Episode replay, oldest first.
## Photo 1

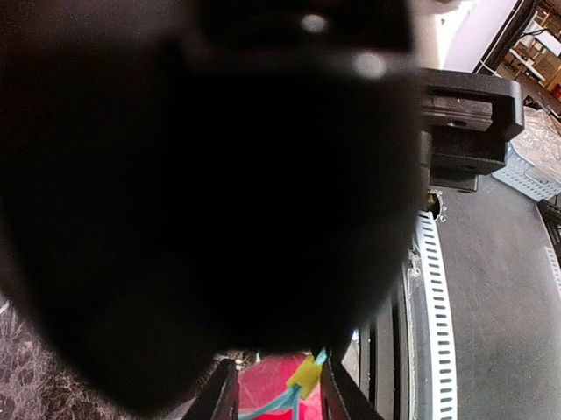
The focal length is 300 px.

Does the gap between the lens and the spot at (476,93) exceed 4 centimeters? Yes
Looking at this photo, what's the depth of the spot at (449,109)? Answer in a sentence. The distance from the camera to the spot at (449,109) comes out to 6.8 centimeters.
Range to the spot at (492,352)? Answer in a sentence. From the lens, the spot at (492,352) is about 27.8 centimeters away.
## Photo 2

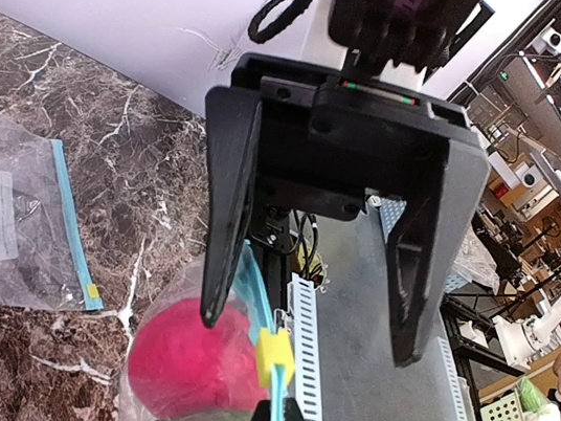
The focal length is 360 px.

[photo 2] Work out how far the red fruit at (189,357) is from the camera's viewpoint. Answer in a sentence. Looking through the camera, the red fruit at (189,357) is about 14.3 centimeters away.
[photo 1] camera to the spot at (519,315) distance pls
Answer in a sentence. The distance from the camera to the spot at (519,315) comes out to 32.0 centimeters.
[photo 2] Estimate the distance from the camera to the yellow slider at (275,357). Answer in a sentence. Looking through the camera, the yellow slider at (275,357) is about 9.2 centimeters away.
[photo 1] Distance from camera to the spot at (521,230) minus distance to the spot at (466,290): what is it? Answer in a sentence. The distance from the camera to the spot at (521,230) minus the distance to the spot at (466,290) comes out to 10.7 centimeters.
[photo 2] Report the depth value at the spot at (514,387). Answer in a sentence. Along the camera's viewing axis, the spot at (514,387) is 54.3 centimeters out.
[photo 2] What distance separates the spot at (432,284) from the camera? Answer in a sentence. As far as I can tell, the spot at (432,284) is 10.7 centimeters from the camera.
